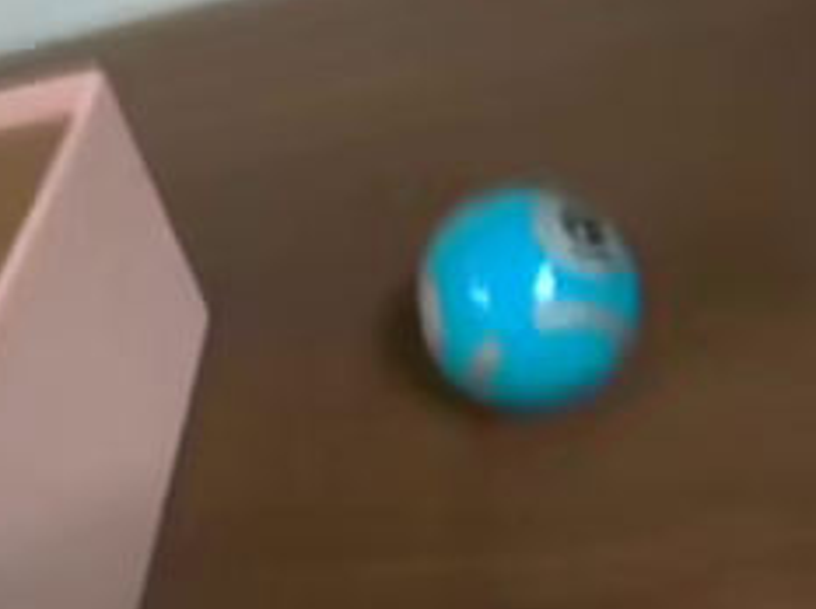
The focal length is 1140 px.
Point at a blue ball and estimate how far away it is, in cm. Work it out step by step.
Location: (527, 295)
Endpoints: (422, 299), (639, 299)
Span in pixels = 639 − 422 = 217 px
True span ≈ 5.7 cm
Distance from the camera = focal length × true span ÷ span in pixels = 1140 × 5.7 ÷ 217 = 29.9 cm
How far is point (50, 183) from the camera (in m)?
0.303
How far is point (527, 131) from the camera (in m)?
0.436
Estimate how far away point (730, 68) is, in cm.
42.9
